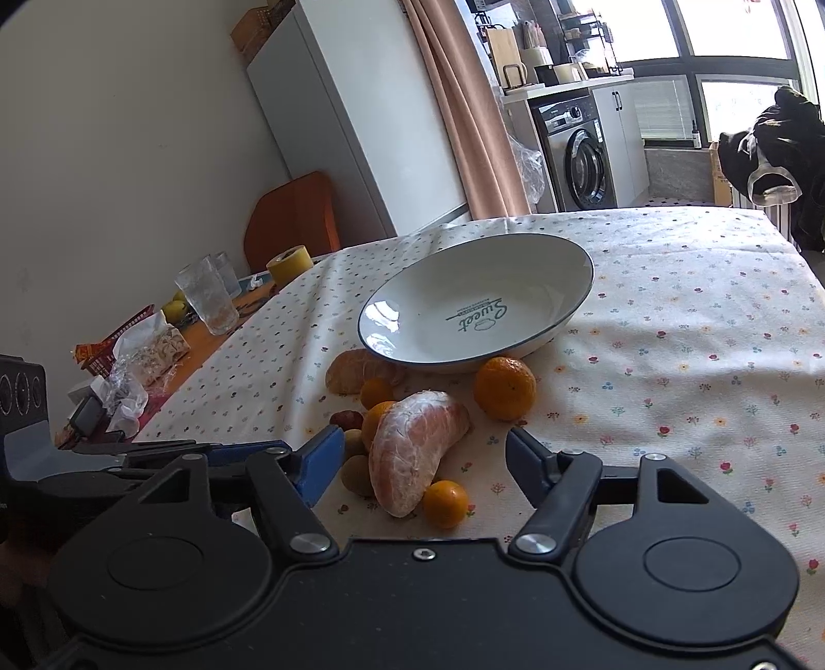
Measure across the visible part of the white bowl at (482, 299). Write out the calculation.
Actual size ≈ 19.1 cm
Opposite edges: (359, 335), (593, 273)
Size in pixels = √((593 − 359)² + (335 − 273)²) = 242 px
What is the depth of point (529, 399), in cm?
22.0
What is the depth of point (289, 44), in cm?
85.7
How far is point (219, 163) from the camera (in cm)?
116.3
